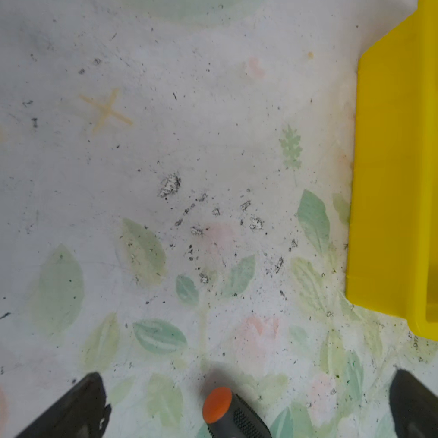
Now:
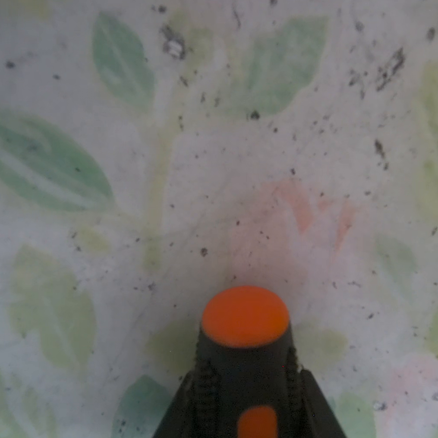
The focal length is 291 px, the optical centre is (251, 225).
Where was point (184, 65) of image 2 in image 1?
[208, 284]
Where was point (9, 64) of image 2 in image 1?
[147, 302]
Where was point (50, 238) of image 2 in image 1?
[163, 366]
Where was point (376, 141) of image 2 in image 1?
[280, 290]
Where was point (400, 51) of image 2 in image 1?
[281, 258]
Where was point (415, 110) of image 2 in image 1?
[291, 276]
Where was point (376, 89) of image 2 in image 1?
[276, 273]
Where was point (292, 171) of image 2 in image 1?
[252, 311]
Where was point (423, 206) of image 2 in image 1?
[303, 310]
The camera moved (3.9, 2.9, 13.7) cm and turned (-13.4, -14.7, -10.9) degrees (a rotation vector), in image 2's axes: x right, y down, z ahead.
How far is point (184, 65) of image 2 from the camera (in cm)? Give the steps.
Same point in image 1: (208, 284)
Lens distortion: small, but non-square pixels can throw off triangulation
Depth by eye ≈ 7.8 cm
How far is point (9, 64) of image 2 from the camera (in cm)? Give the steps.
Same point in image 1: (147, 302)
Lens distortion: small, but non-square pixels can throw off triangulation
Depth by eye ≈ 7.2 cm
